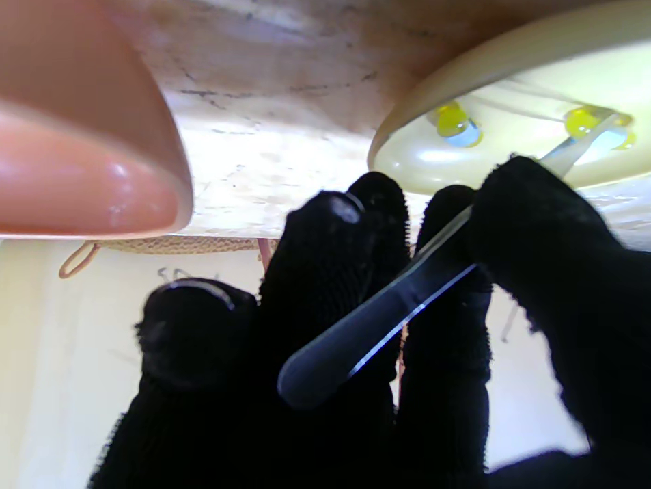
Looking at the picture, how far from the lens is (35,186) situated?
0.332 ft

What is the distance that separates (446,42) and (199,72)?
62 mm

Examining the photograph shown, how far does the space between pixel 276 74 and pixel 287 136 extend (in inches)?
1.53

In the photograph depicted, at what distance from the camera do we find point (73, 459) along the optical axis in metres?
0.286

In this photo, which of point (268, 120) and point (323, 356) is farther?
point (268, 120)

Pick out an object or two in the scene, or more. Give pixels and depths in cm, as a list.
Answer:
- yellow-and-blue capsule (589, 123): 11.0 cm
- yellow dish (604, 87): 9.4 cm

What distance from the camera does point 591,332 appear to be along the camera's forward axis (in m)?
0.053

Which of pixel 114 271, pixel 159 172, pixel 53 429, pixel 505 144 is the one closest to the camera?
pixel 159 172

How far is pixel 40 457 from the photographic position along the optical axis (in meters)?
0.278

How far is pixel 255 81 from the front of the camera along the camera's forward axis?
101mm

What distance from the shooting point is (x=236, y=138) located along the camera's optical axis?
0.137 meters

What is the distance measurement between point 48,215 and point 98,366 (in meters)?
0.256

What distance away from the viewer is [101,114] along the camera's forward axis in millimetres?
49

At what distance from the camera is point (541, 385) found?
18.84 inches

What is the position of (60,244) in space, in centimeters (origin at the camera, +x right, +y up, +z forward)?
(-22.4, 0.0, 32.5)

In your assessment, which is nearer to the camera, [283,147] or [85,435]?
[283,147]

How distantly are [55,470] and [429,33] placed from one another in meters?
0.365

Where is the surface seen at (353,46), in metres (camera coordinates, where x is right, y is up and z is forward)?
(0.007, 0.046, 0.087)
